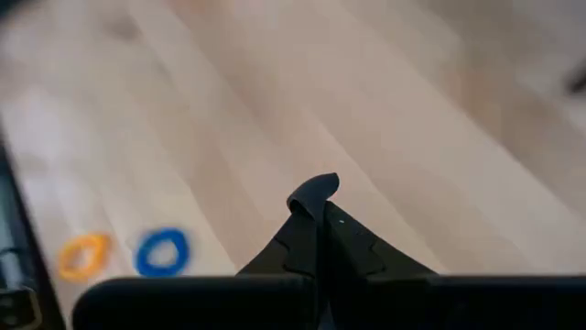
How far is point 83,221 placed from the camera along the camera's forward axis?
12.82 inches

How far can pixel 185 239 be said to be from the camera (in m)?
0.286

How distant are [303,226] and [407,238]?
18.1cm

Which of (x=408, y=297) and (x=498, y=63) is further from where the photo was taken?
(x=498, y=63)

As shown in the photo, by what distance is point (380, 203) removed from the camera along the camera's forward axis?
245mm

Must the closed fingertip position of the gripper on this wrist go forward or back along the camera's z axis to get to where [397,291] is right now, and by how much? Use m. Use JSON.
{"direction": "back", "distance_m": 0.061}

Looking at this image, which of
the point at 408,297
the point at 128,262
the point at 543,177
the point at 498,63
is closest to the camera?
the point at 408,297

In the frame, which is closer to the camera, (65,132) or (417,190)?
(417,190)

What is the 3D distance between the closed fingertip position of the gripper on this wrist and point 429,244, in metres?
0.159

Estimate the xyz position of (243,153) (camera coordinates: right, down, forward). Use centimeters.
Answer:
(-4.7, -1.0, 29.0)

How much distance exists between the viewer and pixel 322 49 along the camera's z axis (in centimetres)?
29.2

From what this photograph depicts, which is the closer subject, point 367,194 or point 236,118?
point 367,194

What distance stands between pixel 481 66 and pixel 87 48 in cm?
45.6

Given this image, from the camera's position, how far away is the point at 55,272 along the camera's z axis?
12.64 inches

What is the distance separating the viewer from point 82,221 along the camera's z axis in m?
0.326

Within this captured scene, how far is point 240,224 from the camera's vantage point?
27.5 centimetres

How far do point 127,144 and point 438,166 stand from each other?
1.041 ft

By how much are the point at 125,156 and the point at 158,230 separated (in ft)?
0.318

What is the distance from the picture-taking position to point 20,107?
0.400 m

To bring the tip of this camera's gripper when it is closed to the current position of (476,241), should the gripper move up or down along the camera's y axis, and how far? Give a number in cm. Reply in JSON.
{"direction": "down", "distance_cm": 3.9}

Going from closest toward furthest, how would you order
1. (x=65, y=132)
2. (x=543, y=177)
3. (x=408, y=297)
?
1. (x=408, y=297)
2. (x=543, y=177)
3. (x=65, y=132)

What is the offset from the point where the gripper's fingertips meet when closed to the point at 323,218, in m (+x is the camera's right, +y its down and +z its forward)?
(-0.001, -0.002, -0.019)

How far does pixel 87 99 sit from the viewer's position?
0.367 meters

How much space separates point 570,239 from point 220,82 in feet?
1.061

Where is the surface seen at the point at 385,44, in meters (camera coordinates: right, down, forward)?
(0.088, -0.111, 0.276)

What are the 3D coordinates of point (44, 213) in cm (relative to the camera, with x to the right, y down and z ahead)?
(-28.9, 5.8, 34.5)

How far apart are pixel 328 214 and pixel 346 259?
0.89 inches
